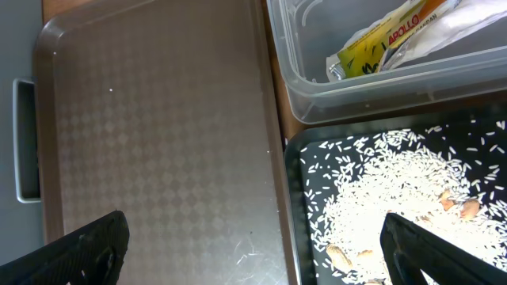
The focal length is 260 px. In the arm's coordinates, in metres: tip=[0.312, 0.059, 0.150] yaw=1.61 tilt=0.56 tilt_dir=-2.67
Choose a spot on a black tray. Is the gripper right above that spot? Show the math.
Black tray: pixel (488, 114)
Spot straight below the gripper: (294, 190)
Offset right in the picture ≈ 0.159 m
Offset up in the picture ≈ 0.066 m
Picture right, in the arm's axes = (cos(yaw), sin(yaw)) = (cos(1.61), sin(1.61)) = (-0.039, 0.999)
Picture up, in the arm's axes = (-sin(yaw), cos(yaw)) = (-0.999, -0.039)
Move = offset right * picture right + offset up * picture up = 0.159 * (-0.039, 0.999) + 0.066 * (-0.999, -0.039) = (-0.072, 0.156) m
Goal = tip + move = (0.312, 0.059) + (-0.072, 0.156) = (0.240, 0.215) m
Distance to move = sqrt((-0.072)^2 + 0.156^2) = 0.172 m
Lined up (within 0.02 m)? 0.172 >= 0.02, so no
